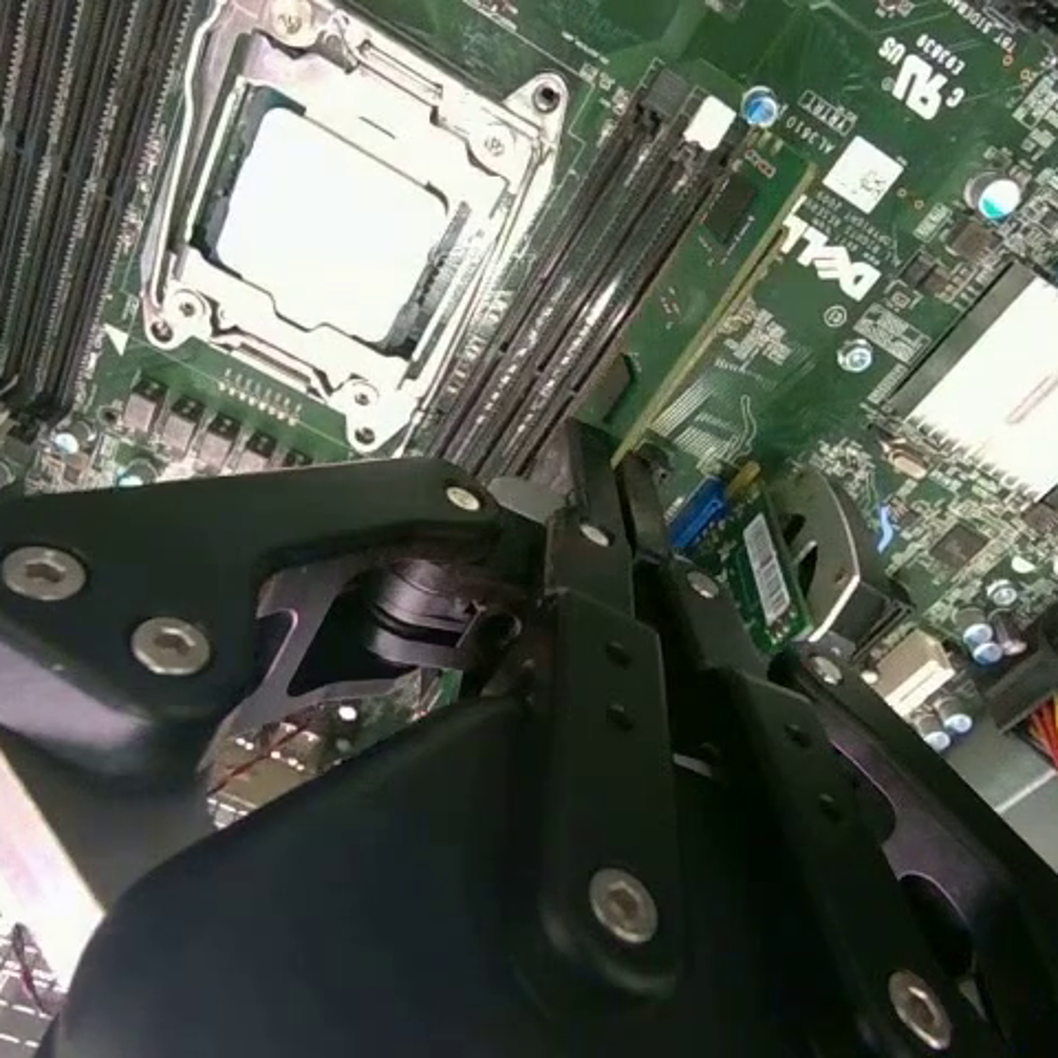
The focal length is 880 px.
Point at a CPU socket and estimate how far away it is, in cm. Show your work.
Pixel: (338, 219)
Endpoints: (161, 168), (494, 276)
Span in the image = √((494 - 161)² + (276 - 168)²) = 350 px
True span ≈ 7.8 cm
Depth = focal length · true span / span in the image = 880 · 7.8 / 350 = 19.6 cm
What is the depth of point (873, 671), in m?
0.253
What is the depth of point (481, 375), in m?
0.218
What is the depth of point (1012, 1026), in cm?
8.1
